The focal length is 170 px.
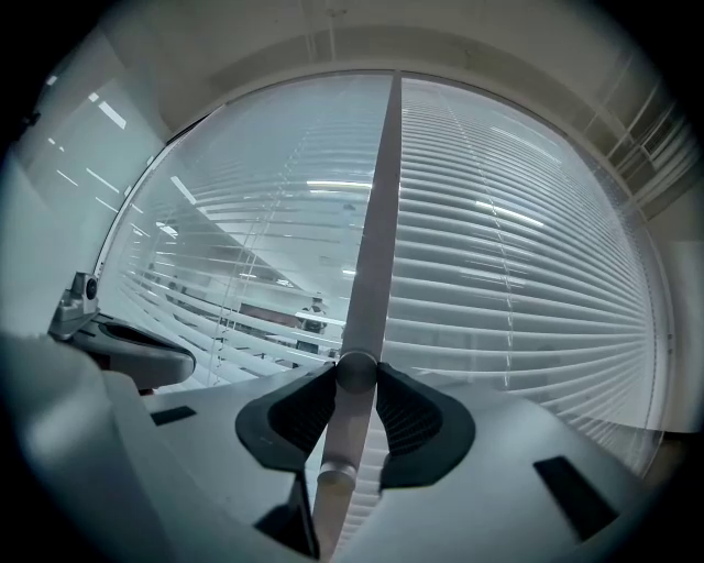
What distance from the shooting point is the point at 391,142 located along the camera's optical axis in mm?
199

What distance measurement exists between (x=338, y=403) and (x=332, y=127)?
431 millimetres

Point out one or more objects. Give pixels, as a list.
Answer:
- pale blind wand (503, 251)

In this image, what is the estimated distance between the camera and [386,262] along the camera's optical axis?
0.143 metres

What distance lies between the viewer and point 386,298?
0.133 metres

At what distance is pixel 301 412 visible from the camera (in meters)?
0.069

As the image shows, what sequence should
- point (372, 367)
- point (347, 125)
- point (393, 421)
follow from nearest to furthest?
point (393, 421) < point (372, 367) < point (347, 125)

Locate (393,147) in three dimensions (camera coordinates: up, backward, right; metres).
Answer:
(0.185, -0.194, 0.056)

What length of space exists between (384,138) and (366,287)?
0.233 m

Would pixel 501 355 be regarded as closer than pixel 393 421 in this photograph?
No

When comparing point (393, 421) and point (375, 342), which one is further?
point (375, 342)

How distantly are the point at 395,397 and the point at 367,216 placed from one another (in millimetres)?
153

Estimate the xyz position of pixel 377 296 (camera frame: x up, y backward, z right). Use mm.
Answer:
(-14, -135, 20)

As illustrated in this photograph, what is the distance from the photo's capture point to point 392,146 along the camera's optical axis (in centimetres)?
19.5

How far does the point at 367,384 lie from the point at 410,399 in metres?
0.048

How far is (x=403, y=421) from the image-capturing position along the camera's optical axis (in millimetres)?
73

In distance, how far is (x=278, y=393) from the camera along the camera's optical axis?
66mm

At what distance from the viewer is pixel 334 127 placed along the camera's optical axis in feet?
0.857
